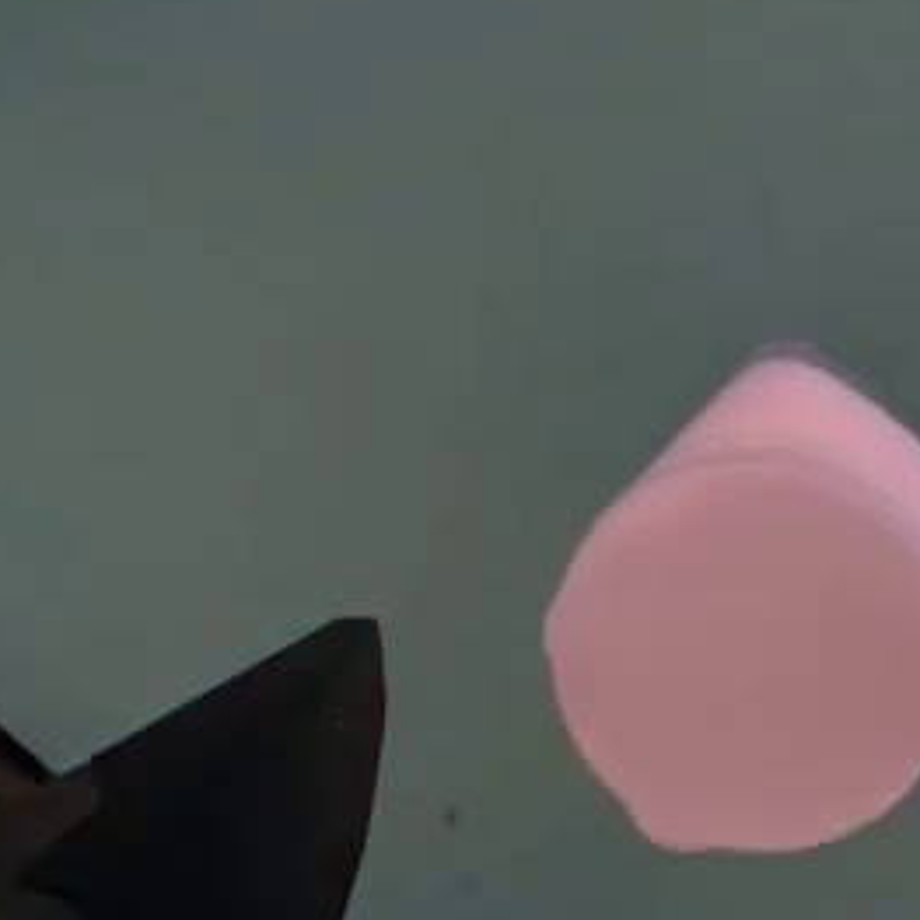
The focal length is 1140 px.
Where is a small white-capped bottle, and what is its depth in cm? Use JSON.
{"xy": [760, 648], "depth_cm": 11.5}
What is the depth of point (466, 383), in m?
0.194
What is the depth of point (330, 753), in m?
0.091
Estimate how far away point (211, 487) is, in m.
0.203
